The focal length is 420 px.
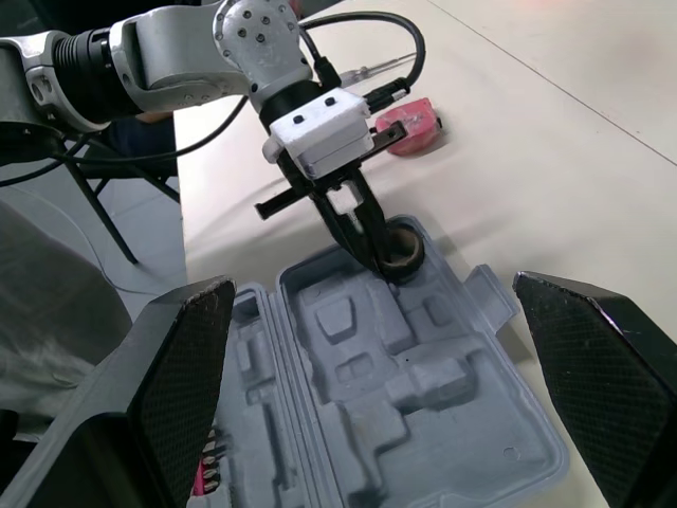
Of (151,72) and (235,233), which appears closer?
(151,72)

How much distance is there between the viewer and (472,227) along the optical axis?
0.325 metres

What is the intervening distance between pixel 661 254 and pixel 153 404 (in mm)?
319

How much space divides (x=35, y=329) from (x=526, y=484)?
751mm

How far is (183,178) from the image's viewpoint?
48.3 cm

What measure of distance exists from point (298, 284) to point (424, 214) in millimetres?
119

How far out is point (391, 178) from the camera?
383 mm

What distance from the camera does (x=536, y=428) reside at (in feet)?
0.713

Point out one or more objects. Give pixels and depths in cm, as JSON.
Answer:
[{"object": "tape roll", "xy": [401, 245], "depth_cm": 30.9}]

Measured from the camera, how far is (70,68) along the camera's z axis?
265 mm

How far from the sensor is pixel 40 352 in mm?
674

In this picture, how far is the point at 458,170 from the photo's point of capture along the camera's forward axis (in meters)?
0.366

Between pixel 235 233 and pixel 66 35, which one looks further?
pixel 235 233

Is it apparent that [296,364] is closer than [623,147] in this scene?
Yes

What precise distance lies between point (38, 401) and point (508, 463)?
68.5cm

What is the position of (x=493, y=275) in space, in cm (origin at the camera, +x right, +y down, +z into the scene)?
(9.6, 1.4, 25.8)

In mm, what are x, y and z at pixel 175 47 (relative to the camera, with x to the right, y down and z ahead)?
(-104, -129, 257)

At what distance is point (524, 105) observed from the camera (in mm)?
396
